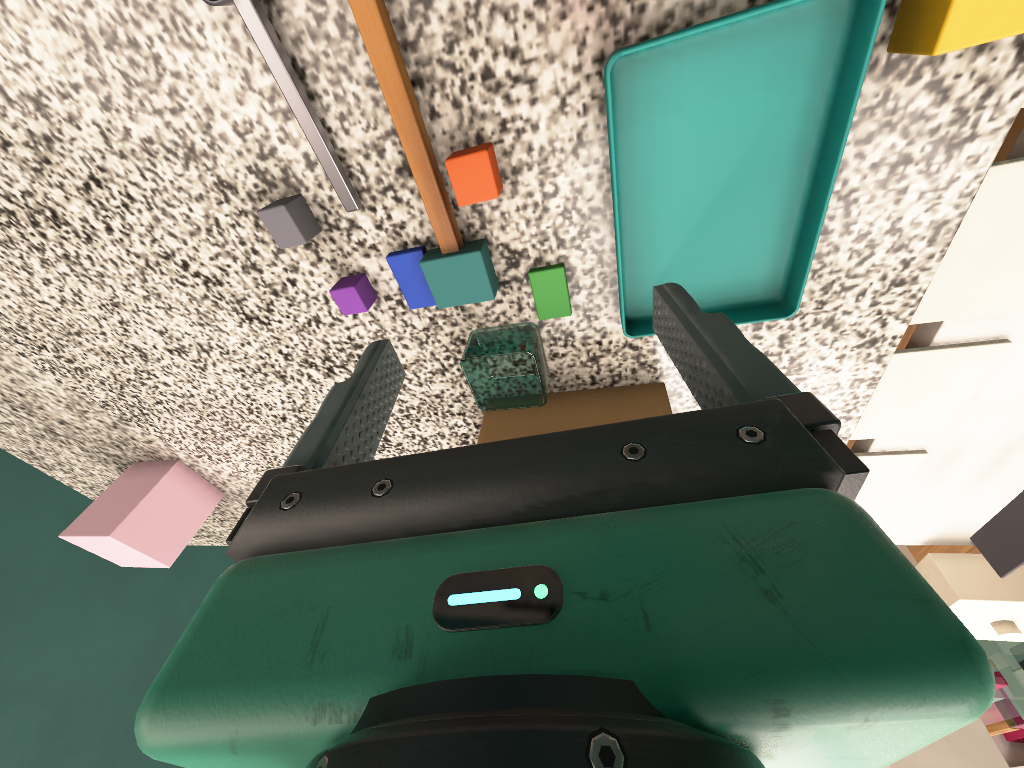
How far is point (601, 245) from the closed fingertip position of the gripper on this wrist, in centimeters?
22.5

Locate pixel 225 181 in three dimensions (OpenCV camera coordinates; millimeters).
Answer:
(-262, -185, 347)

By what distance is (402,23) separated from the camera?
26.0 centimetres

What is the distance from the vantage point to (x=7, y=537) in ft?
5.659

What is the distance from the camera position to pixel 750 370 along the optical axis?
9.9cm

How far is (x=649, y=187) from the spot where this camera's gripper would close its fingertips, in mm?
226

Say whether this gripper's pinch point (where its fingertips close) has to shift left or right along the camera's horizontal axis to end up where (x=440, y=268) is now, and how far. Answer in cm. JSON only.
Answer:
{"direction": "left", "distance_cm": 6.9}

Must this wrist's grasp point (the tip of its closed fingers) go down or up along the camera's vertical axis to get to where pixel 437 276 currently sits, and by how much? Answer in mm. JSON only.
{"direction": "up", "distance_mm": 78}

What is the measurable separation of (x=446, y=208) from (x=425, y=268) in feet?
0.184

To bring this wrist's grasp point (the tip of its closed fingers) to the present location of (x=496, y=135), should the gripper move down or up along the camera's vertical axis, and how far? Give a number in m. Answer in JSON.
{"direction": "up", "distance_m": 0.173}

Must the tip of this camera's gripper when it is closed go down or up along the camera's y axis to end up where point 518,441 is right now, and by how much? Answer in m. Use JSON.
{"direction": "down", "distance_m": 0.034}

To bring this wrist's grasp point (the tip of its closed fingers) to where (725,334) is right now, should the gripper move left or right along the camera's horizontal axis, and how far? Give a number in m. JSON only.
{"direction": "right", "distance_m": 0.061}

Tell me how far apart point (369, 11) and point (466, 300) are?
206 millimetres

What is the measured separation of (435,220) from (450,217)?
0.013 m

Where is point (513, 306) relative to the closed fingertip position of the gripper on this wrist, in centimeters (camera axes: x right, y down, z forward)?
(-0.2, -6.0, 23.7)

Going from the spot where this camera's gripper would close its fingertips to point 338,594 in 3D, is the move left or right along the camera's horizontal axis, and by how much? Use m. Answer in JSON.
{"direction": "left", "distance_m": 0.031}

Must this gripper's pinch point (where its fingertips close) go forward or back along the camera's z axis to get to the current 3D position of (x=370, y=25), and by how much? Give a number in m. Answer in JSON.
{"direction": "forward", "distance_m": 0.085}

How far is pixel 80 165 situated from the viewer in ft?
1.158

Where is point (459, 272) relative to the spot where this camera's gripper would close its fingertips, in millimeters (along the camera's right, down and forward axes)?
(-51, -81, 185)

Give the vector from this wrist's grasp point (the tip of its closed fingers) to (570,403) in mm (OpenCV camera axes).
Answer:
(67, 45, 292)
